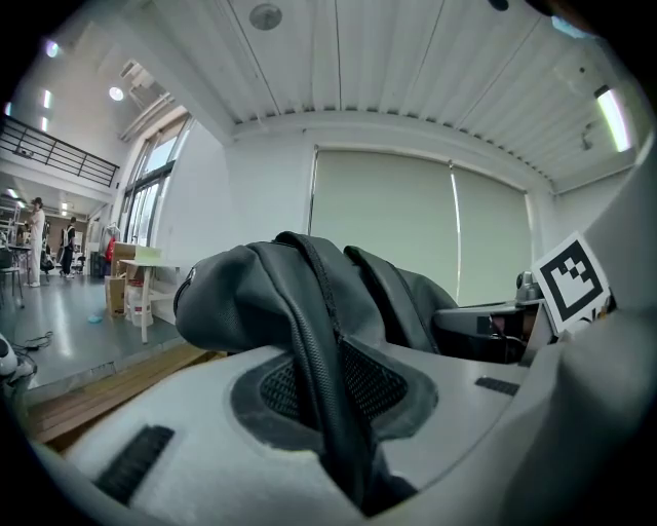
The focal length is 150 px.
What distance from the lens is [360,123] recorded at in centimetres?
133.6

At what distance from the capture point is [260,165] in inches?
58.94

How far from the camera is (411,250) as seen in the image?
1540 mm

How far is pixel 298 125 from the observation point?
1.40m

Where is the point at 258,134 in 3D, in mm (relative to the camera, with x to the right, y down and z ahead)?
(-854, -1560, 1472)

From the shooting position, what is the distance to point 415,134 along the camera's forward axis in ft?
4.41

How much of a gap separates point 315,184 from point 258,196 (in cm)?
64.3

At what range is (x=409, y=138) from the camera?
4.670 ft

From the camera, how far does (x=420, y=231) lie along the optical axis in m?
1.53

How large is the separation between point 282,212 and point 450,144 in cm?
217.3

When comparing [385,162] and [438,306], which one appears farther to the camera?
[385,162]

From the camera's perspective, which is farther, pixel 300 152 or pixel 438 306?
pixel 300 152

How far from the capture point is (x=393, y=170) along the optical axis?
1.56 metres

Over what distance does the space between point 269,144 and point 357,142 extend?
102.2 cm

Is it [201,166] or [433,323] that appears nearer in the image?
[433,323]

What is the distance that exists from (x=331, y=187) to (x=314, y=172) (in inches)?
10.98

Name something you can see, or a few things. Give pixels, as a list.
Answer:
- black strap (313, 307)

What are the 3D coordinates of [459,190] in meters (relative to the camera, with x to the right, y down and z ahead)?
(1.644, -0.895, 1.494)
